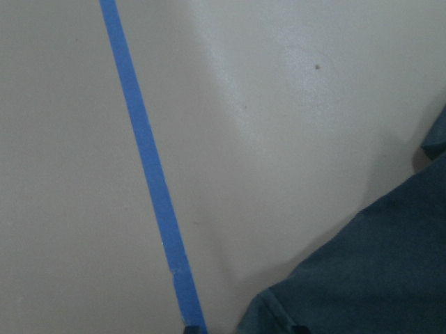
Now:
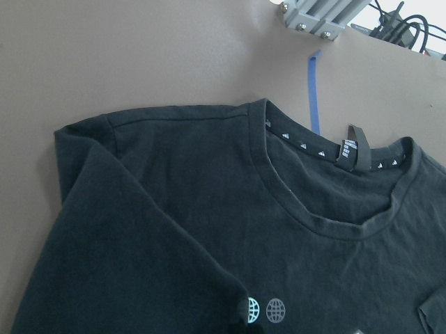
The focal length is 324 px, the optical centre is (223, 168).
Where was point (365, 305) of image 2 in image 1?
out of view
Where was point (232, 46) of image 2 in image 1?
out of view
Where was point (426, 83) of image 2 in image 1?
out of view
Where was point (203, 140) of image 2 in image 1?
out of view
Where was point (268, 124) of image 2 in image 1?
out of view
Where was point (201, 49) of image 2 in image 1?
out of view
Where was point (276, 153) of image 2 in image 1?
out of view
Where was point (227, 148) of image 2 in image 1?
out of view
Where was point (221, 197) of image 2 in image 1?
out of view
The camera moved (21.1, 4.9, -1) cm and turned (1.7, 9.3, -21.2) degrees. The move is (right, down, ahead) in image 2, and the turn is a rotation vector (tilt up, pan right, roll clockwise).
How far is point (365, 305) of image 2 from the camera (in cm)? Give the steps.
Same point in image 1: out of view, so can't triangulate
Depth by eye: about 28.8 cm
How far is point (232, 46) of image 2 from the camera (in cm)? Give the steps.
Same point in image 1: out of view, so can't triangulate
Depth by eye: about 31.7 cm
